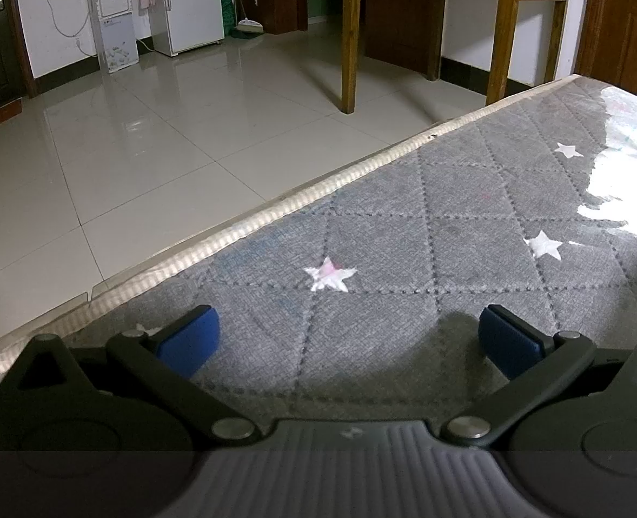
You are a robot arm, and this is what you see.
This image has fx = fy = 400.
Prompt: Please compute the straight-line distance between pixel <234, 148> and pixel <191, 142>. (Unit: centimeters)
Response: 23

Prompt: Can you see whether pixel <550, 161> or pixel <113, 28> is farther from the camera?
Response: pixel <113, 28>

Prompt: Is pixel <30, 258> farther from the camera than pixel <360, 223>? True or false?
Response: true

